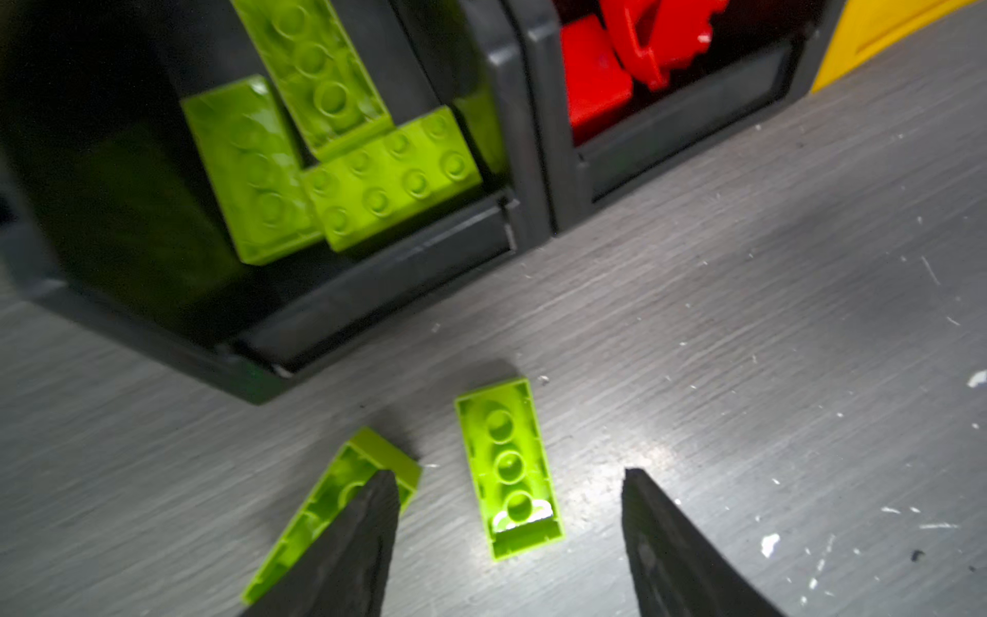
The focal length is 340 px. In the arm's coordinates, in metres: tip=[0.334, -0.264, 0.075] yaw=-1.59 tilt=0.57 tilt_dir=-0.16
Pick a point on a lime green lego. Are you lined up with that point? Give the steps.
Lime green lego: pixel (505, 451)
Going straight down, the gripper lands at: (493, 438)
Offset right in the image ≈ 0.005 m
Offset up in the image ≈ -0.005 m
Image right, in the arm's axes = (cos(yaw), sin(yaw)) = (cos(-1.59), sin(-1.59)) = (-0.019, -1.000)
Image up, in the arm's axes = (-sin(yaw), cos(yaw)) = (1.000, -0.019)
Move = offset right · image right + offset up · image up = 0.005 · (-0.019, -1.000) + (-0.005) · (1.000, -0.019) = (-0.005, -0.005) m
New position = tip + move = (0.334, -0.264) + (-0.005, -0.005) = (0.329, -0.269) m
Length of the move = √((-0.005)² + (-0.005)²) = 0.007 m
Lined up (within 0.02 m)? 0.007 < 0.02, so yes
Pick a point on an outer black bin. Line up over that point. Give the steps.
Outer black bin: pixel (114, 240)
Going straight down, the gripper lands at: (493, 438)
Offset right in the image ≈ -0.107 m
Offset up in the image ≈ 0.065 m
Image right, in the arm's axes = (cos(yaw), sin(yaw)) = (cos(-1.59), sin(-1.59)) = (-0.019, -1.000)
Image up, in the arm's axes = (-sin(yaw), cos(yaw)) = (1.000, -0.019)
Move = offset right · image right + offset up · image up = -0.107 · (-0.019, -1.000) + 0.065 · (1.000, -0.019) = (0.067, 0.106) m
New position = tip + move = (0.334, -0.264) + (0.067, 0.106) = (0.401, -0.158) m
Length of the move = √(0.067² + 0.106²) = 0.125 m
Lined up already (within 0.02 m)? 0.125 ≥ 0.02, so no
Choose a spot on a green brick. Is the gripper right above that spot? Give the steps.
Green brick: pixel (234, 119)
Going straight down, the gripper lands at: (493, 438)
Offset right in the image ≈ -0.102 m
Offset up in the image ≈ 0.119 m
Image right, in the arm's axes = (cos(yaw), sin(yaw)) = (cos(-1.59), sin(-1.59)) = (-0.019, -1.000)
Image up, in the arm's axes = (-sin(yaw), cos(yaw)) = (1.000, -0.019)
Move = offset right · image right + offset up · image up = -0.102 · (-0.019, -1.000) + 0.119 · (1.000, -0.019) = (0.121, 0.100) m
New position = tip + move = (0.334, -0.264) + (0.121, 0.100) = (0.455, -0.164) m
Length of the move = √(0.121² + 0.100²) = 0.157 m
Lined up (within 0.02 m)? 0.157 ≥ 0.02, so no
